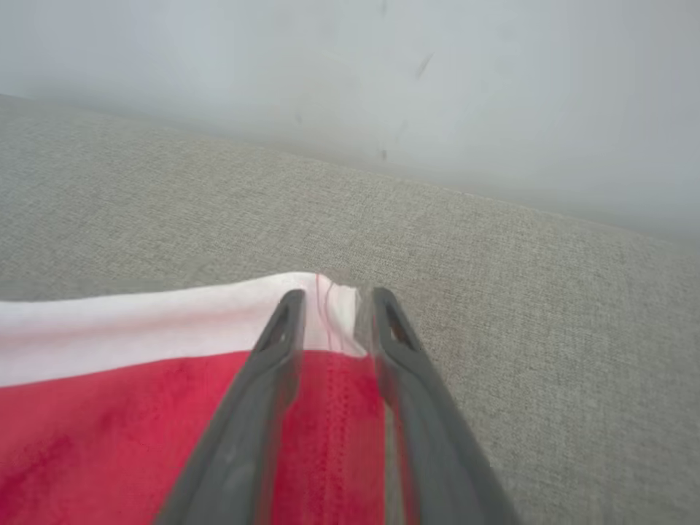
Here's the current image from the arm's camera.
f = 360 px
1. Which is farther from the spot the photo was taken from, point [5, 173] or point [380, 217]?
Comparing how far point [5, 173] and point [380, 217] are from the camera, the farther is point [5, 173].
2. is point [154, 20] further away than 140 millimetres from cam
Yes.
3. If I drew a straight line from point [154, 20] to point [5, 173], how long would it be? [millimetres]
Measured point to point, point [154, 20] and point [5, 173] are 209 millimetres apart.
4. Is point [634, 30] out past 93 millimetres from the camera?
Yes.
